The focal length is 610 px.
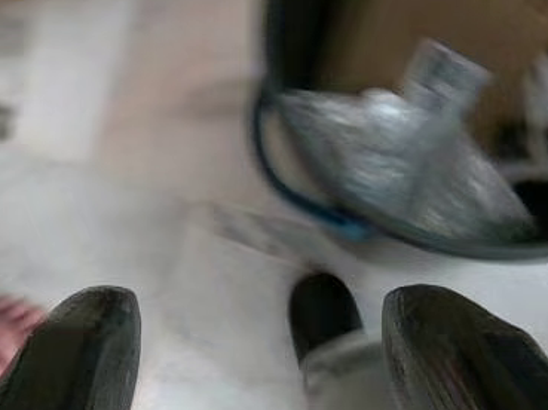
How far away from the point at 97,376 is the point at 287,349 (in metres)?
0.55

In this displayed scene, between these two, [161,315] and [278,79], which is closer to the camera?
[278,79]

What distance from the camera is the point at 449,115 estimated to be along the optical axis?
1.558 ft

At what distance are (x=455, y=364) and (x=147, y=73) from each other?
64.2cm

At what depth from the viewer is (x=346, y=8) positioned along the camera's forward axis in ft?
1.62

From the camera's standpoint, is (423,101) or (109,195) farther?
(109,195)

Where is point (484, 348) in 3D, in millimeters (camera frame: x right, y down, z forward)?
(25, 17, 75)

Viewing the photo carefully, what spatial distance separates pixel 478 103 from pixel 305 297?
0.771 feet

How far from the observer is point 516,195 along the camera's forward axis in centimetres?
48.5

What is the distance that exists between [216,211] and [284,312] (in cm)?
12.8

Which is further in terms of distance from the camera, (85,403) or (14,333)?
(14,333)

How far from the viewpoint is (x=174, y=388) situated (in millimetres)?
597

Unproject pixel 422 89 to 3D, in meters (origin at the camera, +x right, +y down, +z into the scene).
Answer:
(0.111, -0.086, 0.477)

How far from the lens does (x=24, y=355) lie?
0.07 metres

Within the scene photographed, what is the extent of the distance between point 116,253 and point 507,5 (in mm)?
420

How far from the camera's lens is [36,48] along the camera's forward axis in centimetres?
69.2

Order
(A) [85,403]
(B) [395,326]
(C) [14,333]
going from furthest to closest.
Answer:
(C) [14,333] > (B) [395,326] > (A) [85,403]

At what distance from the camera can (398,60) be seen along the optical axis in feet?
1.61

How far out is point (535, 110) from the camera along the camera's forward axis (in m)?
0.47

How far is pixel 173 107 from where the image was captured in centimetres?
66.4

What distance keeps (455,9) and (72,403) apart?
437 mm

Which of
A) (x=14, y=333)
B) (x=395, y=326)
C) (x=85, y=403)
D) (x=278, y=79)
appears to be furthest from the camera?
(x=14, y=333)

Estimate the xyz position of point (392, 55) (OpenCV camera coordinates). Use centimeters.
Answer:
(9.1, -11.5, 49.1)
